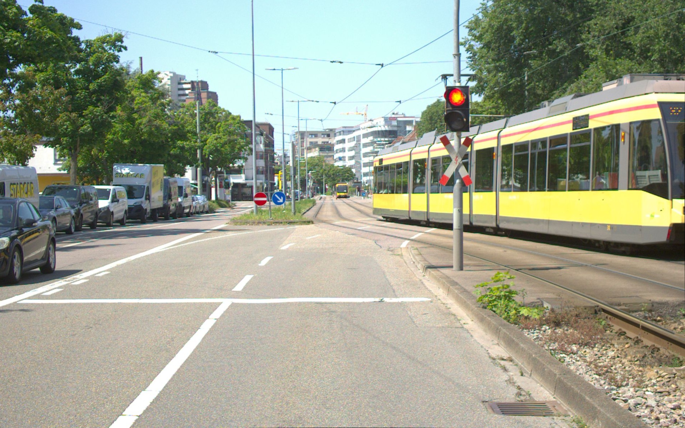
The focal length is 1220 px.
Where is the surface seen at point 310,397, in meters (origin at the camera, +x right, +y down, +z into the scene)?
(-0.21, 1.36, 8.92)

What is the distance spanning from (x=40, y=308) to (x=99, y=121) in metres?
45.6

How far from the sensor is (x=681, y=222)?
21268mm

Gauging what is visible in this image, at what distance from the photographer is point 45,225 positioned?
69.7 feet

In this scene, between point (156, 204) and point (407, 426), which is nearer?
point (407, 426)

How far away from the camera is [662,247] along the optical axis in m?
23.3

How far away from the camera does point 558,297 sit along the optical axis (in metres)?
15.4

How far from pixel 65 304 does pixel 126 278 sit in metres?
4.70

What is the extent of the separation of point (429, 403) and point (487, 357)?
8.34ft

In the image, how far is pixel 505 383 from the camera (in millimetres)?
9721

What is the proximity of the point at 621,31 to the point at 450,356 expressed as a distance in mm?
51706

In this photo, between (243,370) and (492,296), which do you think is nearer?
(243,370)

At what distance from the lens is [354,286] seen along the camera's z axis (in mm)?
18707

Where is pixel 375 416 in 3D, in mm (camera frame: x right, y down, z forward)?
(236, 1389, 8277)

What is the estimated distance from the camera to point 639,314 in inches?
538

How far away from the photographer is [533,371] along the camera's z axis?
10.4m

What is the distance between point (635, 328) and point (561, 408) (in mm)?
4256

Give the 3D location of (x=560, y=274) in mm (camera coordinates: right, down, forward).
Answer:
(3496, 1018, 19399)

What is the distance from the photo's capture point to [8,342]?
12038 millimetres

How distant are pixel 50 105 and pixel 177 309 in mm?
39675

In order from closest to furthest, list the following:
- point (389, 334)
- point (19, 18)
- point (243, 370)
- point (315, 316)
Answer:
point (243, 370) < point (389, 334) < point (315, 316) < point (19, 18)

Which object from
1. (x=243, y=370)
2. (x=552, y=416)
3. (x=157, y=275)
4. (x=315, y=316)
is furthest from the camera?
(x=157, y=275)

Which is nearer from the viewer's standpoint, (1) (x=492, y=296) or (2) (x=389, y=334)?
(2) (x=389, y=334)
